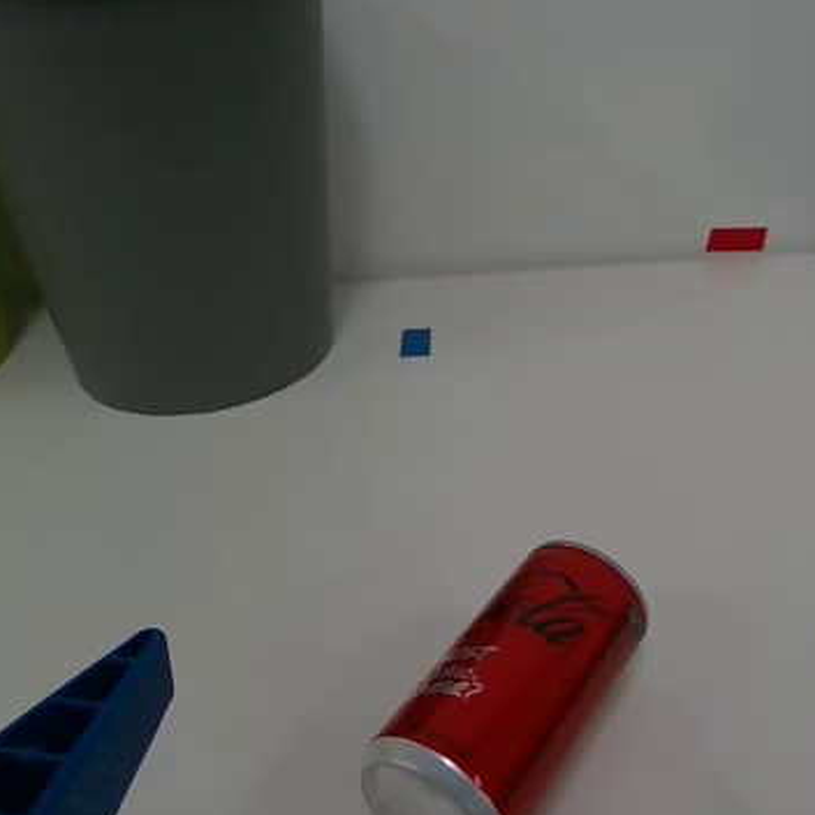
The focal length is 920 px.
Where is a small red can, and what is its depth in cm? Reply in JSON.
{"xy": [473, 755], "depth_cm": 25.7}
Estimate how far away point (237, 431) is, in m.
0.499
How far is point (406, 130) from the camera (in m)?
0.622
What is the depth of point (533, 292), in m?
0.646
